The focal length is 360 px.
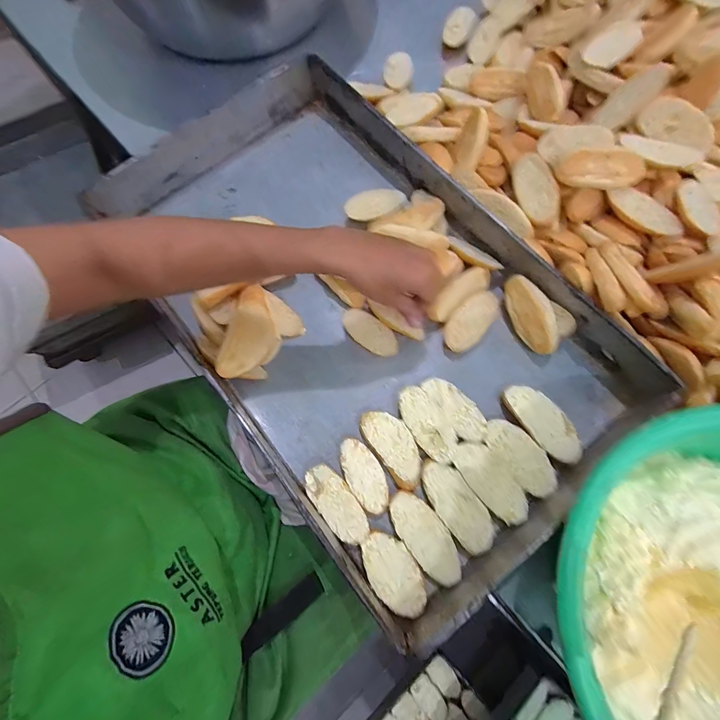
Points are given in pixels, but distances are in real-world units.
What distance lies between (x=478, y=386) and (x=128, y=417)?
40.9cm

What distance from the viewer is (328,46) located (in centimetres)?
61.0

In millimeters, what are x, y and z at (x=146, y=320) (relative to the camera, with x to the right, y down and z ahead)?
(-632, -118, 1072)

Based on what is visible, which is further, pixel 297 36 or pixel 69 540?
pixel 297 36

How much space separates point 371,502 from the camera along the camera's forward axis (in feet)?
1.23

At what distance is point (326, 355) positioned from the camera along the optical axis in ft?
1.46

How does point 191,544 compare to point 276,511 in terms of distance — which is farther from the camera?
point 276,511

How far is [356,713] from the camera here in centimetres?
83.6

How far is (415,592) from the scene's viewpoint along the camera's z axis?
1.133 feet

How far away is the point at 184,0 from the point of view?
46.3 cm

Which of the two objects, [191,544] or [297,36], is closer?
[191,544]

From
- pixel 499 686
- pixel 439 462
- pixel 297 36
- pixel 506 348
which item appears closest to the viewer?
pixel 439 462

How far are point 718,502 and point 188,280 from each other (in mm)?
496

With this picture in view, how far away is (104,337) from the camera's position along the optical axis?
1039 mm

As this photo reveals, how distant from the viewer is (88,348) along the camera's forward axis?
3.417 ft

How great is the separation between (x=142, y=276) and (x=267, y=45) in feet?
1.67

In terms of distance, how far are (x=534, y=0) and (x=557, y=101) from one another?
210mm

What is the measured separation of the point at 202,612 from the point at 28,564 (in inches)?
4.38

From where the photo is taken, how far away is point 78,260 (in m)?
0.26

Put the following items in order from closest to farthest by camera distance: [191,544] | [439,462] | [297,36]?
[191,544] → [439,462] → [297,36]

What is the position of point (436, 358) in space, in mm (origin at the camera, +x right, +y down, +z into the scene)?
(91, -2, 430)

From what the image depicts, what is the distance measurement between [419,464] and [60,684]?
0.987 ft

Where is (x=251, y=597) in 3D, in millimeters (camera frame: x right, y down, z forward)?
(-103, 225, 343)
